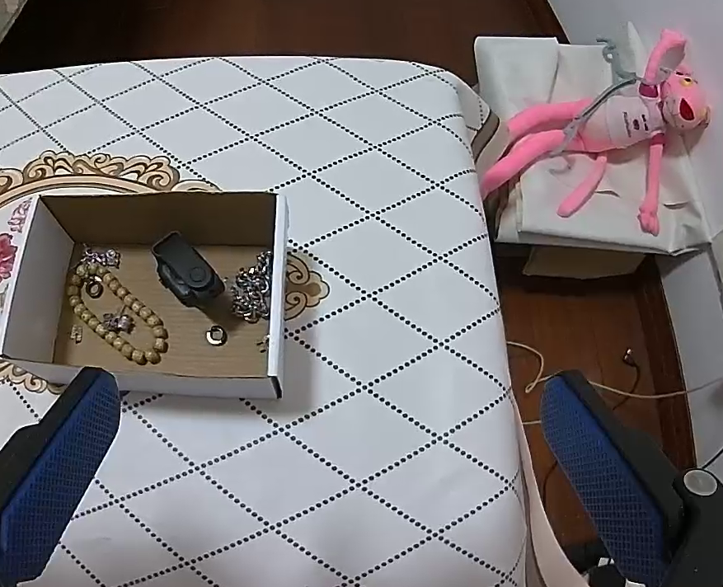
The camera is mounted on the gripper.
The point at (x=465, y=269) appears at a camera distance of 15.2 inches.
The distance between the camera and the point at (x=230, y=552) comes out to 11.6 inches.
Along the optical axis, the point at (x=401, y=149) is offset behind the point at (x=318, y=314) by 2.4 inches.
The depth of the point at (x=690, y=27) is 24.4 inches.
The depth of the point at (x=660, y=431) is 31.1 inches.
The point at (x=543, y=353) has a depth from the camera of 32.6 inches.
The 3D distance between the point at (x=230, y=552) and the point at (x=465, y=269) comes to 10.5 inches.
